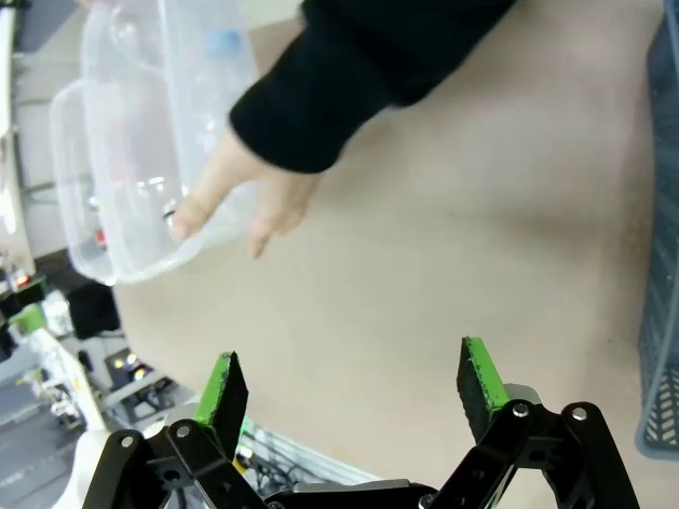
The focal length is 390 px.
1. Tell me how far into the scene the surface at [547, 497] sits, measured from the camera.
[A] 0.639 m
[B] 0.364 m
B
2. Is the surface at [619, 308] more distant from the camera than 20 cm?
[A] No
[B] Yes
B
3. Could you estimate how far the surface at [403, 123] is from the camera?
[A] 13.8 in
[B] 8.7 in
A
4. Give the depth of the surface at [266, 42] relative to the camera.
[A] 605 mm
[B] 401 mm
B
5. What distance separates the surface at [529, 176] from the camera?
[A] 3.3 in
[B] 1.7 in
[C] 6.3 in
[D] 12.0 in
D
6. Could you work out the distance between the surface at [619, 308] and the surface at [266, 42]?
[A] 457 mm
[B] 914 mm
A
